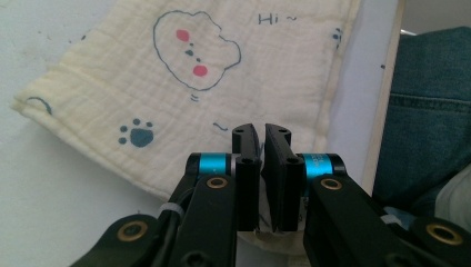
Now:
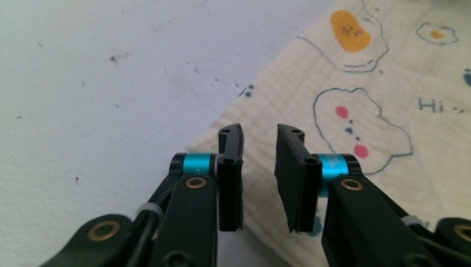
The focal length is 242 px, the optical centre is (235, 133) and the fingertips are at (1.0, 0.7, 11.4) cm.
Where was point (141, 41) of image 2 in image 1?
out of view
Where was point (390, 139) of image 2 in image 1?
[224, 54]
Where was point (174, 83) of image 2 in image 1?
[24, 54]
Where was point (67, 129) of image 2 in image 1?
out of view
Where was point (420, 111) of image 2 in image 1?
[259, 25]
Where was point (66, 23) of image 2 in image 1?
out of view
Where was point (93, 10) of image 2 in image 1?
out of view
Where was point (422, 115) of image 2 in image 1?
[260, 28]
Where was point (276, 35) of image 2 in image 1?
out of view
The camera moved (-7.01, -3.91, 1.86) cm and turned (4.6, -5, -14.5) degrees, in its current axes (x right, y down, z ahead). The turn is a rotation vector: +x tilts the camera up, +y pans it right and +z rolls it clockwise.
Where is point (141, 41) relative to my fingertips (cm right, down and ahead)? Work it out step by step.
Match in image 1: out of view, so can't triangulate
Depth ≈ 18.0 cm
Right of the camera = (x - centre x) * depth / focal length = (141 - 235) * 18.0 / 242 = -7.0 cm
Down from the camera = (y - centre y) * depth / focal length = (41 - 133) * 18.0 / 242 = -6.8 cm
Offset = (right, down, depth) - fingertips = (-7.0, -6.8, 18.0) - (1.0, 0.7, 11.4) = (-8.0, -7.5, 6.6) cm
Would the fingertips close on that exact spot? no
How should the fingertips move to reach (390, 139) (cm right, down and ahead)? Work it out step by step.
Match in image 1: (224, 54)
Lens distortion: small
With the camera's turn undone = (224, 54) rotated by (-4.6, 5, 14.5) degrees = (262, 77)
Shift in x = 262 - 390 = -128 px
Pixels from centre = 262 - 235 = 27 px
Depth = (focal length * move right - pixels from centre * move ahead) / shift = (242 * (-7.01) - 27 * 1.86) / (-128) = (-1696.42 - 50.22) / (-128) = -1746.64 / (-128) = 13.6 cm
Right of the camera = (x - centre x) * depth / focal length = (390 - 235) * 13.6 / 242 = 8.7 cm
Down from the camera = (y - centre y) * depth / focal length = (139 - 133) * 13.6 / 242 = 0.3 cm
Offset = (right, down, depth) - fingertips = (8.7, 0.3, 13.6) - (1.0, 0.7, 11.4) = (7.7, -0.4, 2.2) cm
Would the fingertips close on that exact spot? no
